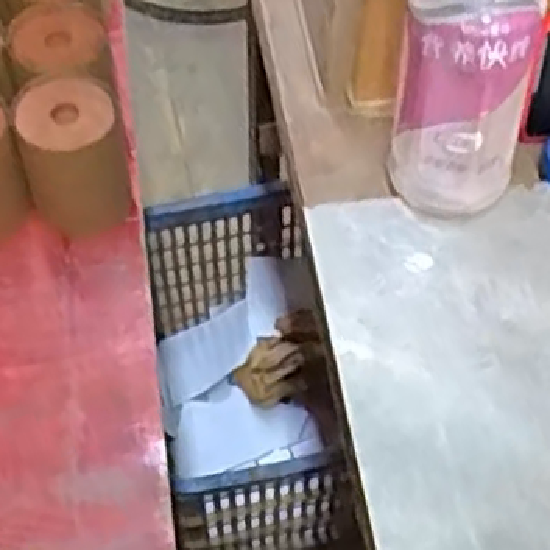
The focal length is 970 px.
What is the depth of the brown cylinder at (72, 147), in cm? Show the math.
Edge pixels: (53, 78), (96, 234)
Physical size ~ 13.6 cm
Size in the image = sqrt((96 - 53)**2 + (234 - 78)**2) = 162 px
Depth = focal length * physical size / size in the image = 970 * 13.6 / 162 = 81.4 cm
